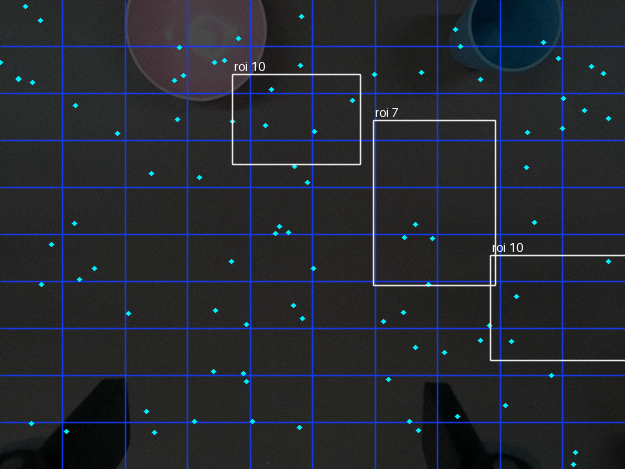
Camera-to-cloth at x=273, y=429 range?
The depth is 60.9 centimetres.
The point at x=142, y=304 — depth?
Around 57.7 centimetres.
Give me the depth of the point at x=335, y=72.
Depth: 52.3 centimetres.
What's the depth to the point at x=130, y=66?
Its depth is about 52.2 centimetres.
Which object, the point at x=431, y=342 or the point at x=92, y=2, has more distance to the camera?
The point at x=431, y=342 is the more distant one.
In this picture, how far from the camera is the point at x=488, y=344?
About 58.7 centimetres from the camera.
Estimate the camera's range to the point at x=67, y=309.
57.8 centimetres or so.
